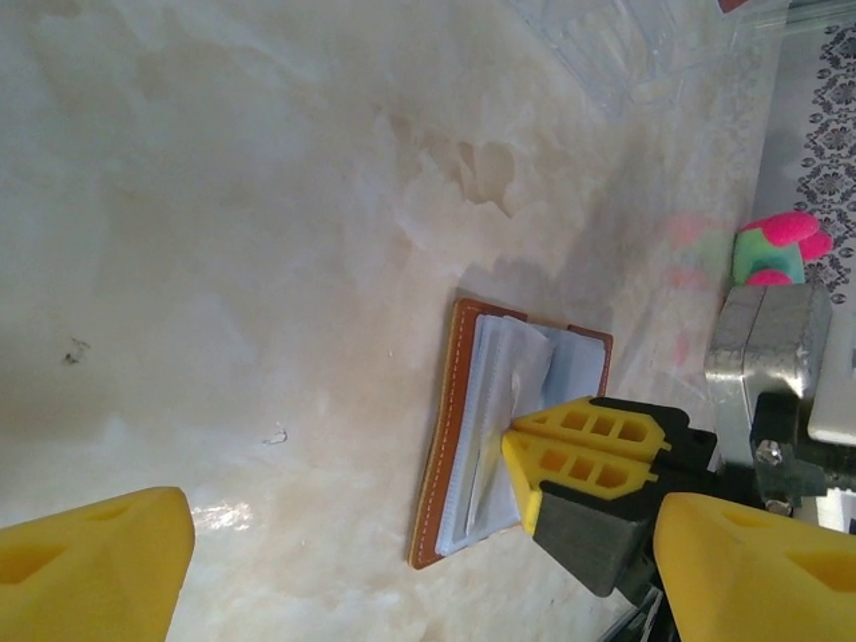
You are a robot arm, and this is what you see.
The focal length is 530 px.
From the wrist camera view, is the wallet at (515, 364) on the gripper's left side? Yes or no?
No
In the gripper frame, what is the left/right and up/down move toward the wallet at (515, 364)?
39 mm right and 40 mm down
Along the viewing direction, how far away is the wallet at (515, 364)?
221 mm
